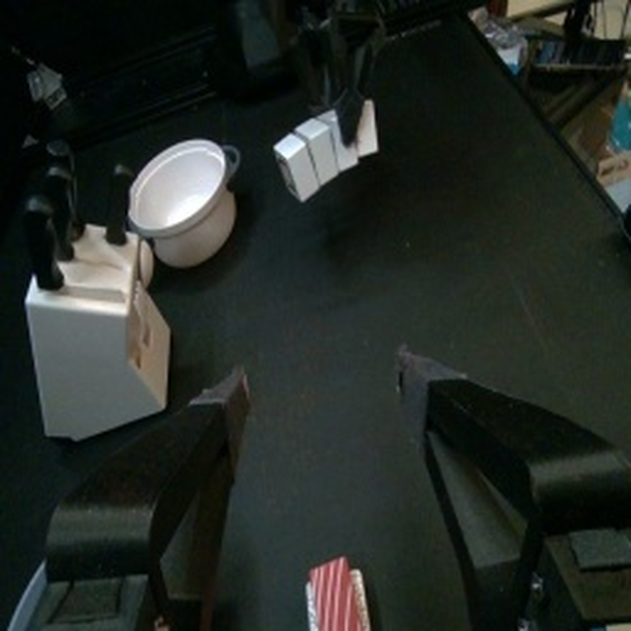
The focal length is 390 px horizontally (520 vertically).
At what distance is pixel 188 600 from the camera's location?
0.098 metres

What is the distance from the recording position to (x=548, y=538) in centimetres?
7.2

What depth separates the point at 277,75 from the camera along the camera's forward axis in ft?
1.759

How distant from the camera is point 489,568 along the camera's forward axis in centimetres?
10.1

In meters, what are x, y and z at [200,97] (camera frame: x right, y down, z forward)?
(-0.170, -0.242, 0.562)

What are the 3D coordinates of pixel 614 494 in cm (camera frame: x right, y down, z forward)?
(5.6, 2.5, 7.2)

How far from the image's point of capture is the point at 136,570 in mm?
69

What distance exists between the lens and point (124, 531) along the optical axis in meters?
0.070

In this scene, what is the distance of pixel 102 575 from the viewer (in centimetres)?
6.9

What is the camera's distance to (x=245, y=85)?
53.5cm

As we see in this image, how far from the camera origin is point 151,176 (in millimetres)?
422

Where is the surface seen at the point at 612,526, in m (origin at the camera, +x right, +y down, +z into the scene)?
(0.056, 0.030, 0.072)
